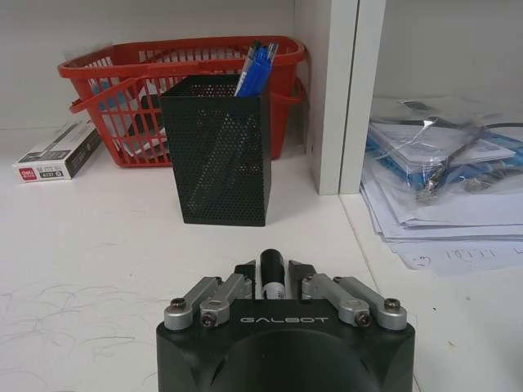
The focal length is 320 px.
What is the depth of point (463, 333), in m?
0.183
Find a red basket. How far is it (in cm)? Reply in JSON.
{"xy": [107, 77], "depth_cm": 29.6}
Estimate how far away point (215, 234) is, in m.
0.266
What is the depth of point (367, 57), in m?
0.238
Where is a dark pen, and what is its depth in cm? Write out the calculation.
Location: (271, 273)
Edges: (260, 275), (285, 273)
Size in the image = √((285 - 260)² + (275 - 273)²) = 25 px
Real size ≈ 1.6 cm
Depth = focal length × real size / size in the image = 320 × 1.6 / 25 = 20.5 cm
